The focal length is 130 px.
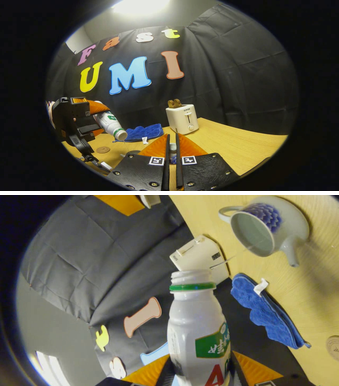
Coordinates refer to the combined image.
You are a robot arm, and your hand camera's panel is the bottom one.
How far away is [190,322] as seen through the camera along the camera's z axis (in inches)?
3.40

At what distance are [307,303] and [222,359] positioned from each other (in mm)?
242

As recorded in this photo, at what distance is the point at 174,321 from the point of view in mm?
95

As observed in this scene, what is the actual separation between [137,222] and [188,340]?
0.672m

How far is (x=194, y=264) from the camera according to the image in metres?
0.405

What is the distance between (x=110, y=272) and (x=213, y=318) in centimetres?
79.7

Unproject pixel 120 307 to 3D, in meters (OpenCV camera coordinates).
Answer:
(-0.365, 0.128, 0.860)

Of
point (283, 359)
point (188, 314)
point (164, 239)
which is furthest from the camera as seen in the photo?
point (164, 239)

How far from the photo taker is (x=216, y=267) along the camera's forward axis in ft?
1.429

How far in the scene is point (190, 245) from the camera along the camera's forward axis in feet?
1.395

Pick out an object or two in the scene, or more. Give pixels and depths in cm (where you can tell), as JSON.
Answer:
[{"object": "open teapot", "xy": [285, 220]}, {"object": "white water bottle", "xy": [199, 334]}, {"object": "blue cloth", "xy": [266, 314], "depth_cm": 29.2}, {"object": "wooden table", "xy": [332, 287]}]

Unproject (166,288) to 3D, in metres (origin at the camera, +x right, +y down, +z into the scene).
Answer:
(-0.018, -0.015, 0.709)

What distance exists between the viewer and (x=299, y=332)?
0.611ft

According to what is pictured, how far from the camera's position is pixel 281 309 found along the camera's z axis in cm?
24.3

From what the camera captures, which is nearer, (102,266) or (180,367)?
(180,367)

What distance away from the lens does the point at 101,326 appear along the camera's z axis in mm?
903

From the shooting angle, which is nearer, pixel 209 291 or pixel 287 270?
pixel 209 291

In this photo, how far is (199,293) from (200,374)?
7.9 cm
